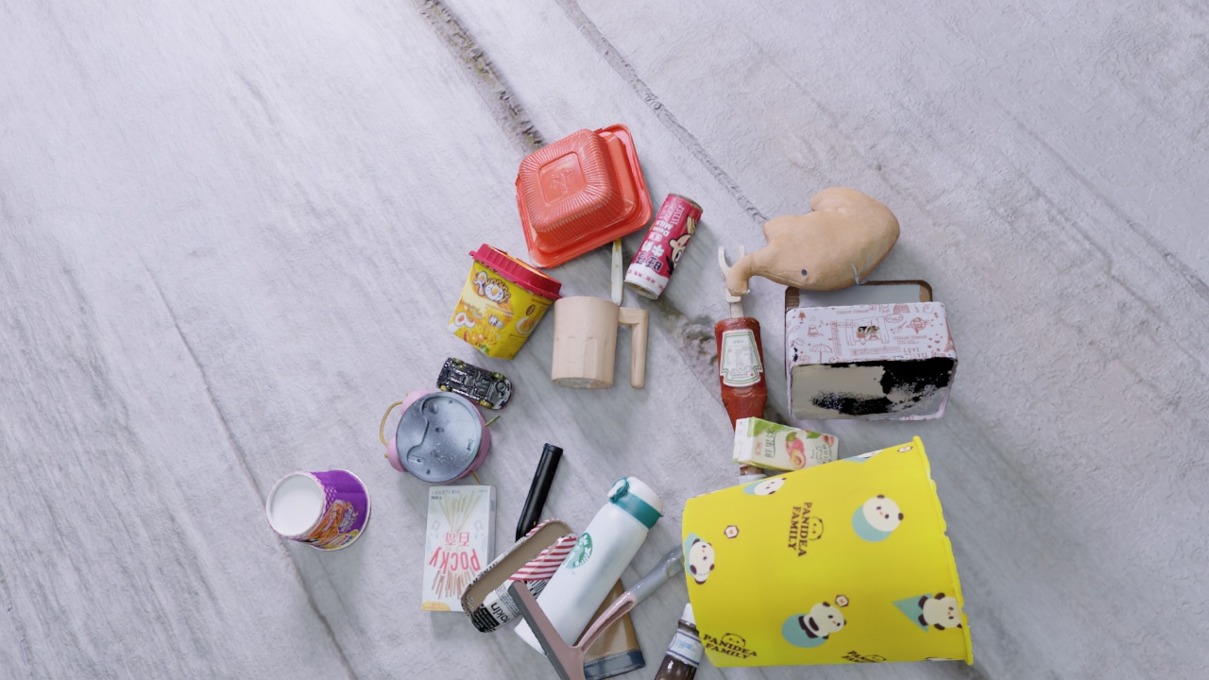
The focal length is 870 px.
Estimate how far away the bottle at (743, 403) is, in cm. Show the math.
Edges: (734, 303), (753, 480)
True span across the line of sight ≈ 21.6 cm
Span in the image = √((753 − 734)² + (480 − 303)²) = 178 px
Depth = focal length × true span / span in the image = 870 × 21.6 / 178 = 105.6 cm
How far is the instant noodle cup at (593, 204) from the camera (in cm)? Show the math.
Edges: (520, 218), (641, 170)
True span across the line of sight ≈ 17.5 cm
Span in the image = √((641 − 520)² + (218 − 170)²) = 130 px
Depth = focal length × true span / span in the image = 870 × 17.5 / 130 = 117.1 cm
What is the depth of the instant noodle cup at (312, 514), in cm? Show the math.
Edges: (265, 509), (371, 509)
True span across the line of sight ≈ 13.7 cm
Span in the image = 371 − 265 = 106 px
Depth = focal length × true span / span in the image = 870 × 13.7 / 106 = 112.4 cm
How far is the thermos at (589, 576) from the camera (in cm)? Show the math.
Edges: (648, 486), (536, 650)
True span across the line of sight ≈ 23.3 cm
Span in the image = √((648 − 536)² + (650 − 486)²) = 199 px
Depth = focal length × true span / span in the image = 870 × 23.3 / 199 = 101.9 cm
